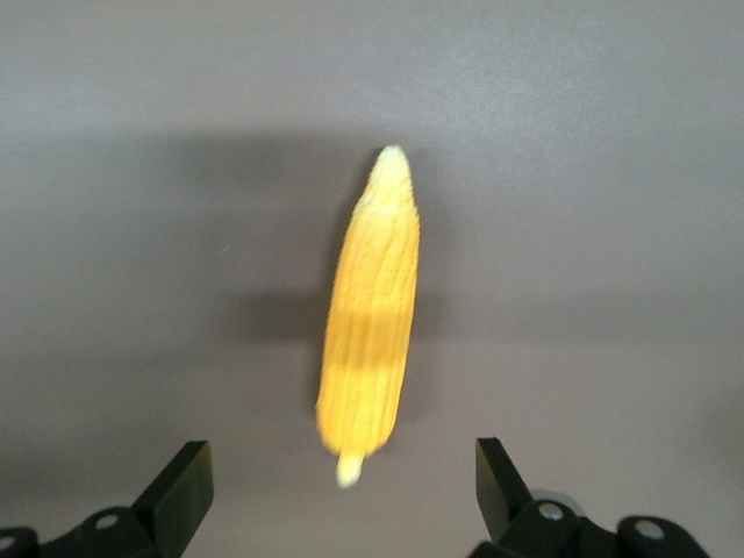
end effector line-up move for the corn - Right 0.4 inches / up 1.3 inches.
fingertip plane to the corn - 3.0 inches.
